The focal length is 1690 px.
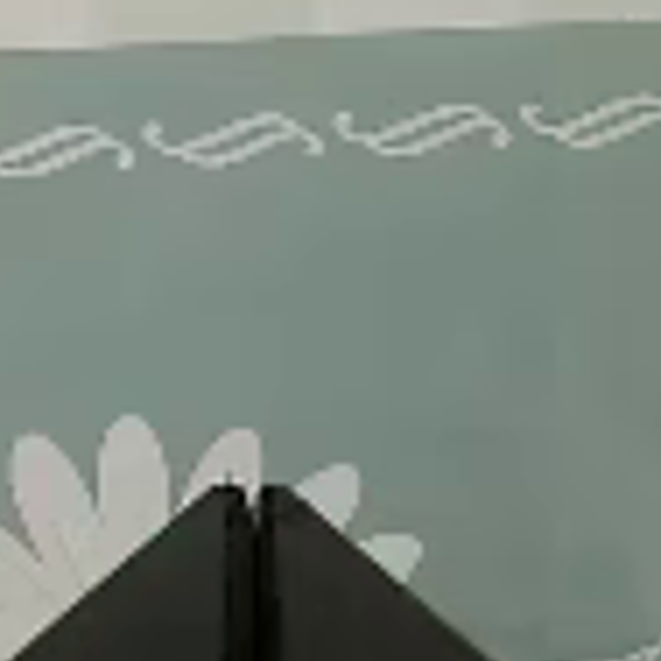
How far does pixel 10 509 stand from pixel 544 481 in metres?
0.107

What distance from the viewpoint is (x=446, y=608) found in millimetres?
351

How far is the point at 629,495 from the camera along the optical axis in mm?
347

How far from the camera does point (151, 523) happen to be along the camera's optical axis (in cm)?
33.6

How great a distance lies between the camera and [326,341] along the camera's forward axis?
33.0 centimetres

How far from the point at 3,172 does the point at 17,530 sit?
0.239 ft

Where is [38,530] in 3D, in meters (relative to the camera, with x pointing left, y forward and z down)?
(0.058, 0.335, 0.040)

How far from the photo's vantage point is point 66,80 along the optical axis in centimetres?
30.8

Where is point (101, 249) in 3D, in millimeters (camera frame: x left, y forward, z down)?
(43, 319, -15)

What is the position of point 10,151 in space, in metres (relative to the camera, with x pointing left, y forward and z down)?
(0.059, 0.311, -0.033)

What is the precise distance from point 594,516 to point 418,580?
0.038 metres

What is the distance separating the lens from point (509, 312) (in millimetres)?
332

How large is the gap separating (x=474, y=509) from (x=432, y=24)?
0.099 m

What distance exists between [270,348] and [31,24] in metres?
0.077

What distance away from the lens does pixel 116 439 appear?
331 mm

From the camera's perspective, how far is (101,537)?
0.337 meters

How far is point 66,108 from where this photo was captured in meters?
0.310

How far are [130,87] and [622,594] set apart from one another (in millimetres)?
146
